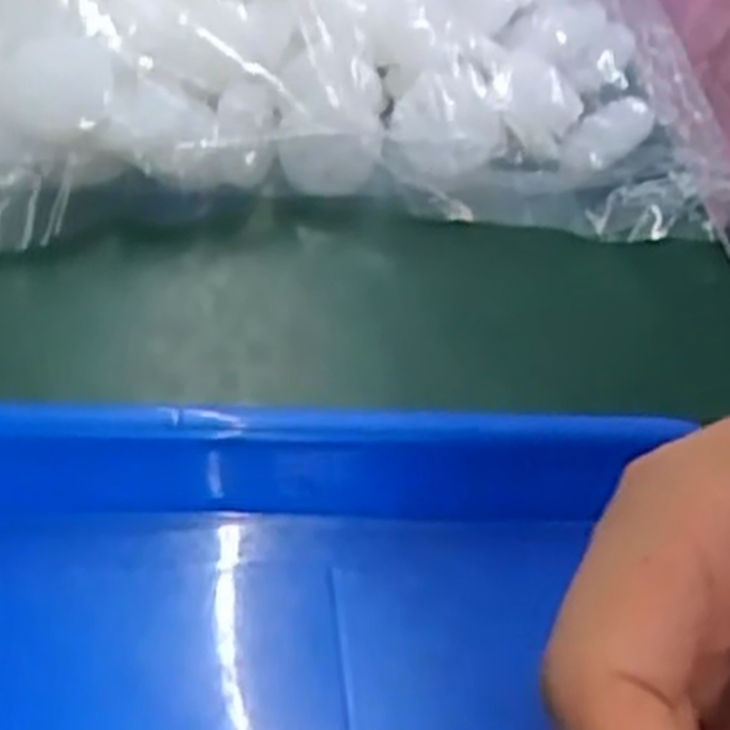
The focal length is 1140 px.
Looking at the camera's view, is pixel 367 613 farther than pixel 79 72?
No

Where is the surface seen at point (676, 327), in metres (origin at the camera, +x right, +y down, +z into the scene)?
(0.108, -0.015, 0.422)

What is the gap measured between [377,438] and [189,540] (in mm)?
59

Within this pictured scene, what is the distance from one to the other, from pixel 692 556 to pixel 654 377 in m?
0.202

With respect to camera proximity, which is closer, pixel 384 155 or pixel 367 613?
pixel 367 613

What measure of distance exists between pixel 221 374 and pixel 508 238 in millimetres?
119

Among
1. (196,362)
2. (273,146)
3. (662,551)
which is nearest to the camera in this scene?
(662,551)

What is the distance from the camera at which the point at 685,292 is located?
0.426 meters

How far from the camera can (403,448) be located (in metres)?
0.324

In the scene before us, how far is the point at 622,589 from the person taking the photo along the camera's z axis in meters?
0.216

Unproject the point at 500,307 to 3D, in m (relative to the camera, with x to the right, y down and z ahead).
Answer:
(0.046, -0.021, 0.409)

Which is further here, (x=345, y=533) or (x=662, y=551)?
(x=345, y=533)

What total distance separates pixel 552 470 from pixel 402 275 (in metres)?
0.097

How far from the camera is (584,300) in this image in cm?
41.8

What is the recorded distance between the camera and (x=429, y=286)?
1.316 feet

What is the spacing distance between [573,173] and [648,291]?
0.163 feet

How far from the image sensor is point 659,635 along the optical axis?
0.701 feet

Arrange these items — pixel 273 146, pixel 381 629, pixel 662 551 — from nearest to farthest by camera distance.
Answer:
1. pixel 662 551
2. pixel 381 629
3. pixel 273 146

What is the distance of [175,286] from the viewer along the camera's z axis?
1.256 feet

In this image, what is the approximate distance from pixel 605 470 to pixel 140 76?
19.6 cm

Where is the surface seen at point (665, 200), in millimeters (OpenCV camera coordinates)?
(107, -60, 424)

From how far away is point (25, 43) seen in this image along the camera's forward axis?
37.4cm

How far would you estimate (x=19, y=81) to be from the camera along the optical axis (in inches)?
14.59
